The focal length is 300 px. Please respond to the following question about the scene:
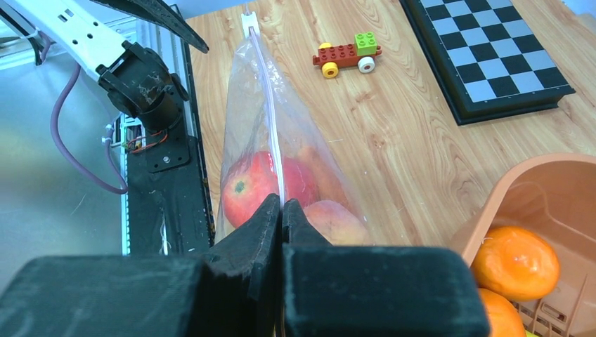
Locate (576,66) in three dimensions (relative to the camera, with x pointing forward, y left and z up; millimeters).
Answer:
(495, -467, 167)

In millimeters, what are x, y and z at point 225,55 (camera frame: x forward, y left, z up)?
(588, 135, 219)

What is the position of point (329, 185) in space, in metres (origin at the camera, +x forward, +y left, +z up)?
(0.206, -0.024, -0.013)

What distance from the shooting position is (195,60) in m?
0.59

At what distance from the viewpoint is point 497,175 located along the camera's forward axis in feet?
1.41

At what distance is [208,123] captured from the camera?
523 mm

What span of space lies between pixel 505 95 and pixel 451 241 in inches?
9.38

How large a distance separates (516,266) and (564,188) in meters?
0.09

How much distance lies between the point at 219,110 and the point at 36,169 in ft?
1.09

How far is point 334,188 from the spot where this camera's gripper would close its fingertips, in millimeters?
68

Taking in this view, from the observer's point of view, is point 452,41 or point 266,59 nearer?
point 266,59

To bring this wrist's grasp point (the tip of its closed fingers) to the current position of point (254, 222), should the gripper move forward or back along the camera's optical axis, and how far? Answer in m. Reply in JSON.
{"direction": "back", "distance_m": 0.044}

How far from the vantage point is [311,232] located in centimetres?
9.6

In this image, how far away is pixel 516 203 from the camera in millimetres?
327

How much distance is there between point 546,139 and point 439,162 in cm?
16.4

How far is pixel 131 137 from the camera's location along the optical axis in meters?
0.52

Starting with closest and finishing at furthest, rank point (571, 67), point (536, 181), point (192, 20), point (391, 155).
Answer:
point (536, 181), point (391, 155), point (571, 67), point (192, 20)

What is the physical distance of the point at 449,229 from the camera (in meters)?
0.41

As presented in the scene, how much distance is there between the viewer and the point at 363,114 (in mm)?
497

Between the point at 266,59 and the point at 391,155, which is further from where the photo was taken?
the point at 391,155

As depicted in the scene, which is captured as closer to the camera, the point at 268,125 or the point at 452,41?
the point at 268,125

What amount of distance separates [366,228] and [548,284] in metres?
0.20

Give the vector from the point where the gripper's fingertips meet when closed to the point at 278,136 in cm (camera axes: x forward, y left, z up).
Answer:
(0.1, 0.2, 3.3)

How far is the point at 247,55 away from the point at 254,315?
0.16 meters

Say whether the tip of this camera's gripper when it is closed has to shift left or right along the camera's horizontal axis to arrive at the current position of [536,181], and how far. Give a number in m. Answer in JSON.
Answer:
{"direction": "right", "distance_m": 0.237}

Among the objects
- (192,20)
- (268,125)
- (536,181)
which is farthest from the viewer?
(192,20)

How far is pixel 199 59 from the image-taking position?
1.937 feet
